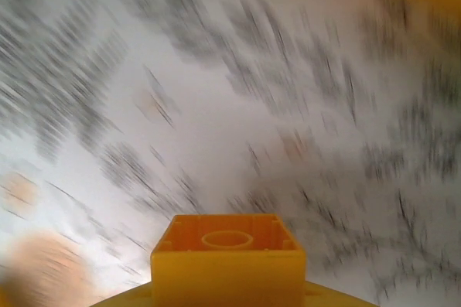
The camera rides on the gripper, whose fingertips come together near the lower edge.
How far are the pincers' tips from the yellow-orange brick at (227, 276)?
0.037 m
